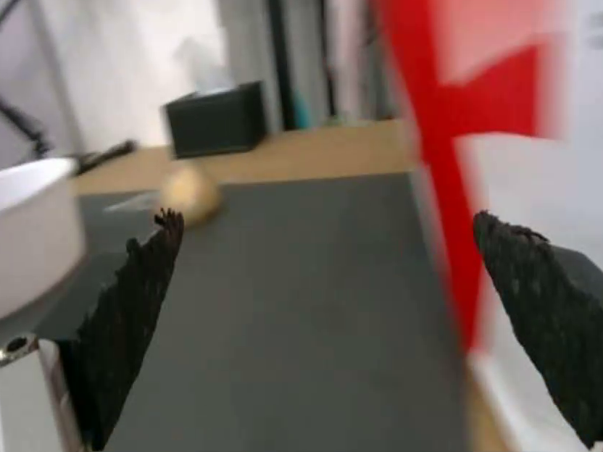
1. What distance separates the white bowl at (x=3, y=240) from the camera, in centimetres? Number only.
36.2
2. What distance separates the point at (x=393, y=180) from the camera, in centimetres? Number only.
51.8
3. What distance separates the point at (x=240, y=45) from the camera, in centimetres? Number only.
90.6
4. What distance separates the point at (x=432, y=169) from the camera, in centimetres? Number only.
21.8
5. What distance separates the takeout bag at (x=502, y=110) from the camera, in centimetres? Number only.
16.2
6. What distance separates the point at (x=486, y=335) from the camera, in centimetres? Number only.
22.0
